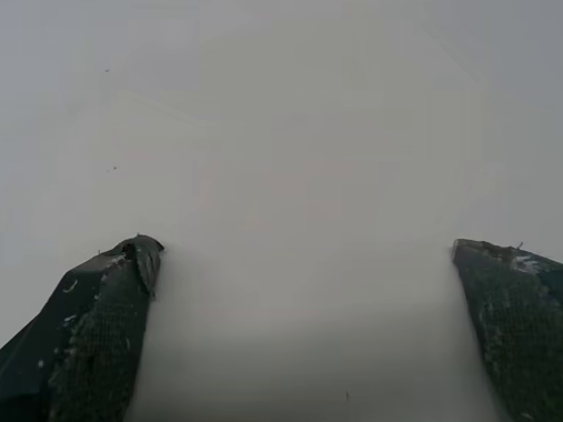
Point (332,323) sits 96 millimeters from the camera.
From the viewpoint of this photo, point (544,394) is 68 millimeters away.
Seen from the camera, of point (341,342) and point (71,399) the further one is point (341,342).
The distance between the lens and point (176,260) is 104 millimeters.
The real-world distance between point (71,399) and point (341,342) is approximately 54 millimeters.
Point (479,354) is at a depth of 90 millimeters.
The scene depth at point (401,397) is 89 millimeters.
